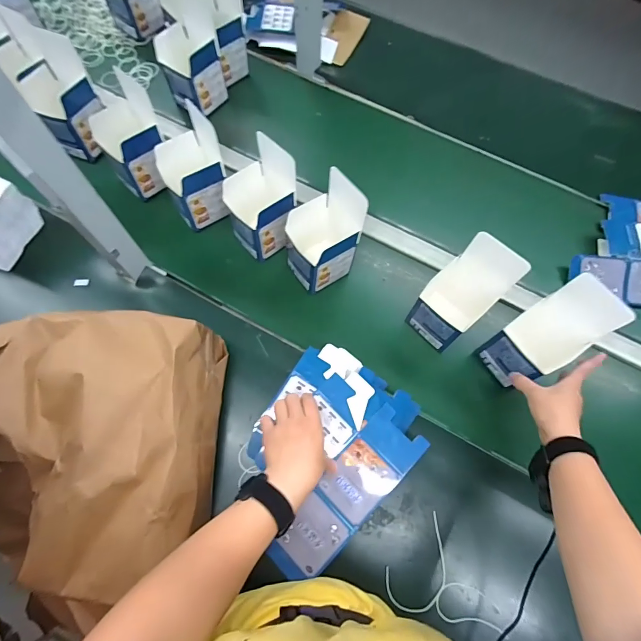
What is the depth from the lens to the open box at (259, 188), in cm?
60.0
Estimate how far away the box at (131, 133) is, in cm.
65.2
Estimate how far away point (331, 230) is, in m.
0.548
